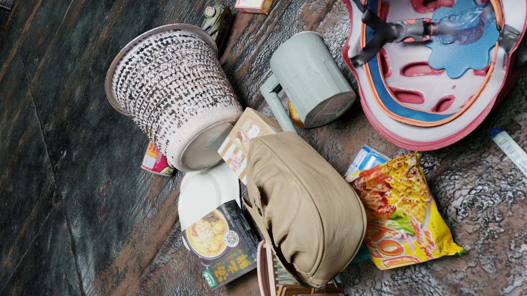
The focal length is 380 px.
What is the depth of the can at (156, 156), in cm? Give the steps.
Opposite edges: (143, 158), (176, 170)
Physical size ≈ 7.4 cm
Size in the image = √((176 − 143)² + (170 − 158)²) = 35 px
Depth = focal length × physical size / size in the image = 380 × 7.4 / 35 = 80.3 cm
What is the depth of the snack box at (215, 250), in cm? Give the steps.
Opposite edges: (206, 214), (240, 276)
Physical size ≈ 11.7 cm
Size in the image = √((240 − 206)² + (276 − 214)²) = 71 px
Depth = focal length × physical size / size in the image = 380 × 11.7 / 71 = 62.6 cm
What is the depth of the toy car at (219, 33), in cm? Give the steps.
Opposite edges: (229, 6), (218, 57)
Physical size ≈ 10.7 cm
Size in the image = √((229 − 218)² + (57 − 6)²) = 52 px
Depth = focal length × physical size / size in the image = 380 × 10.7 / 52 = 78.2 cm
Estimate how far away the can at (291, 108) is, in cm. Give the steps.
Opposite edges: (311, 31), (295, 126)
Physical size ≈ 15.4 cm
Size in the image = √((311 − 295)² + (126 − 31)²) = 96 px
Depth = focal length × physical size / size in the image = 380 × 15.4 / 96 = 61.0 cm
